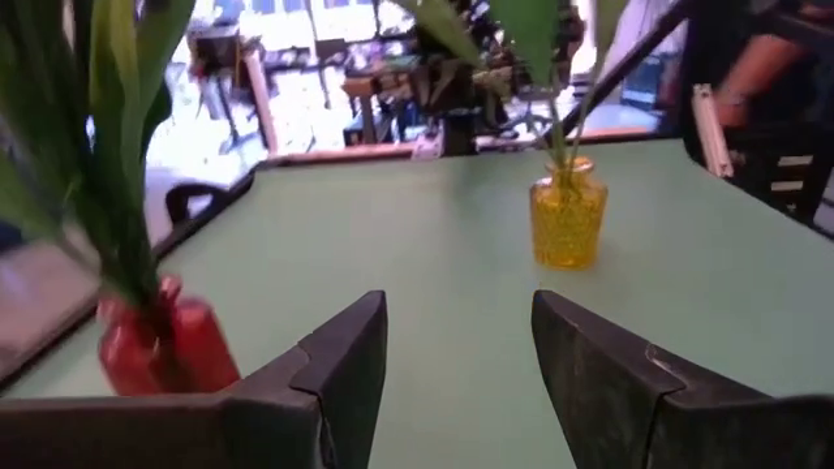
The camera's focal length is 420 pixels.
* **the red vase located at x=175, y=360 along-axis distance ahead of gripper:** 7.0 cm
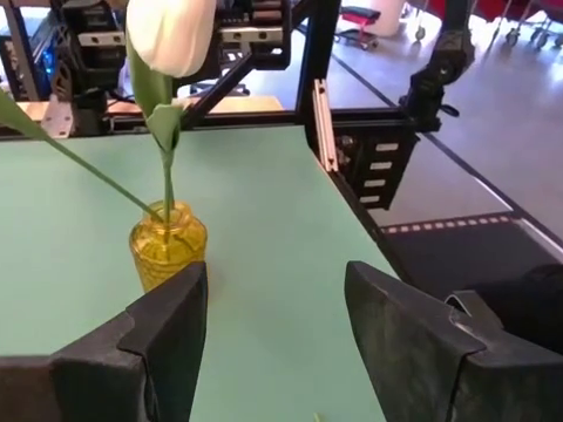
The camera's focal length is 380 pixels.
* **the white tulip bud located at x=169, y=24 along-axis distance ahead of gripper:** 5.7 cm
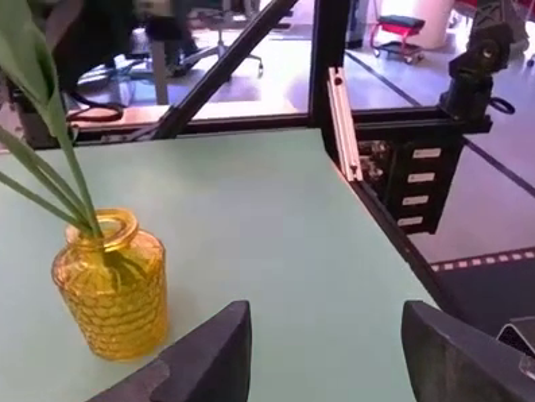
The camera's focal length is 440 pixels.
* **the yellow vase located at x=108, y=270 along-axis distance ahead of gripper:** 15.8 cm
